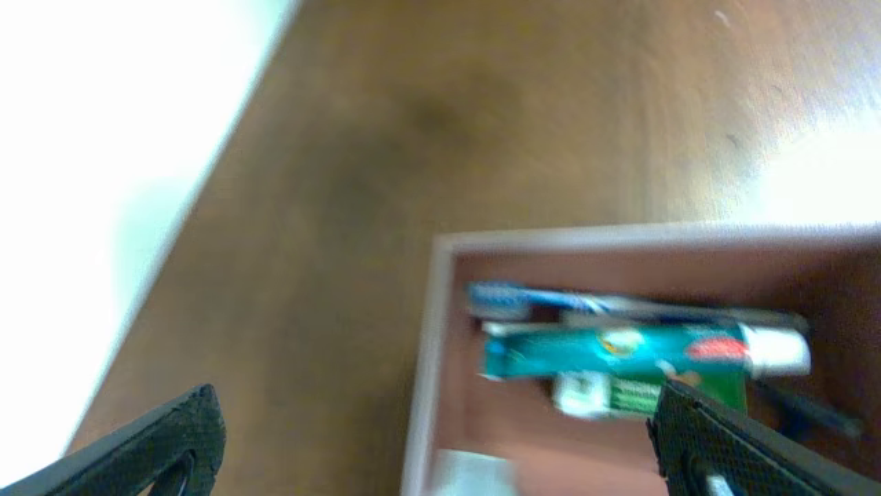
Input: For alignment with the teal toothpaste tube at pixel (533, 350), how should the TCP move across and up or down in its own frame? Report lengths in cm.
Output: 5 centimetres to the right, 8 centimetres down
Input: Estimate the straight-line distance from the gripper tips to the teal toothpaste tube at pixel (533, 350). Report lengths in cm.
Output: 15 centimetres
